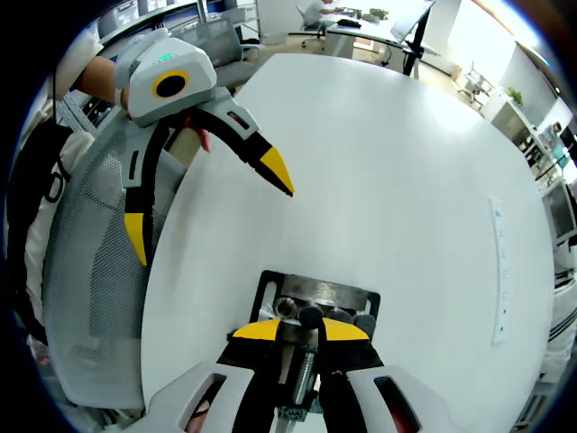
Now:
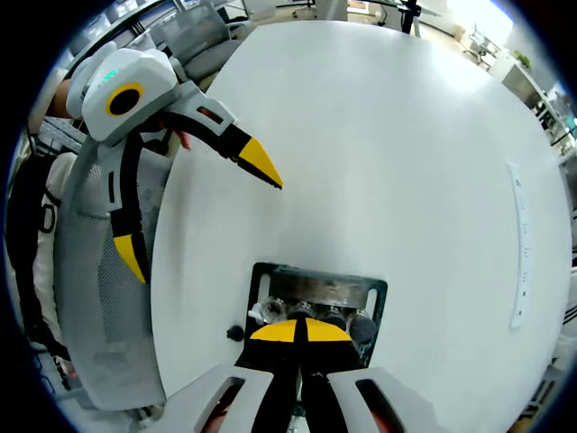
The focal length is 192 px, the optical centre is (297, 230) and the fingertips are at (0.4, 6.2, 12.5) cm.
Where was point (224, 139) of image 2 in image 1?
[248, 144]
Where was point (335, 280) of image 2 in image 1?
[339, 285]
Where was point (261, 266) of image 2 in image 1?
[268, 274]
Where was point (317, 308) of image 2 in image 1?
[324, 308]
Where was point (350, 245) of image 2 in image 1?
[348, 259]
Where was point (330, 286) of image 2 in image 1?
[335, 289]
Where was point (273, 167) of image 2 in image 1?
[288, 175]
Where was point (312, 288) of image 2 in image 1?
[319, 290]
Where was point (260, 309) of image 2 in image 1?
[269, 308]
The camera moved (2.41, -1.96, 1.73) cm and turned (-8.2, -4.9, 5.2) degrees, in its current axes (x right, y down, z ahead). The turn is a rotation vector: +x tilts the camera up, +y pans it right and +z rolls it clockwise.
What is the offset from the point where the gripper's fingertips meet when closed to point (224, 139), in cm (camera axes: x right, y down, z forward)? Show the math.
Same point in image 1: (248, 144)
Lens distortion: too large to triangulate
Depth ≈ 13.1 cm
Right of the camera ≈ -5.7 cm
Down from the camera ≈ -7.2 cm
Offset = (right, down, depth) - fingertips = (-5.7, -7.2, 13.1) - (0.4, 6.2, 12.5) = (-6.1, -13.4, 0.6) cm
Between the fingers? no
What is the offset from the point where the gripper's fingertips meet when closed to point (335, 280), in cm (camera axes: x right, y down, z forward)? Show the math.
Same point in image 1: (339, 285)
Lens distortion: small
With the camera's turn undone = (339, 285) rotated by (8.2, 4.9, -5.2) degrees = (359, 252)
Disparity in y = 252 - 280 = -28 px
Pixels from centre = 252 - 230 = 22 px
Depth = (focal length · move down - pixels from centre · move ahead) / disparity = (192 · (-1.96) - 22 · 1.73) / (-28) = (-376.32 - 38.06) / (-28) = -414.38 / (-28) = 14.8 cm
Right of the camera ≈ 3.0 cm
Down from the camera ≈ 4.0 cm
Offset = (right, down, depth) - fingertips = (3.0, 4.0, 14.8) - (0.4, 6.2, 12.5) = (2.6, -2.2, 2.3) cm
Between the fingers? no
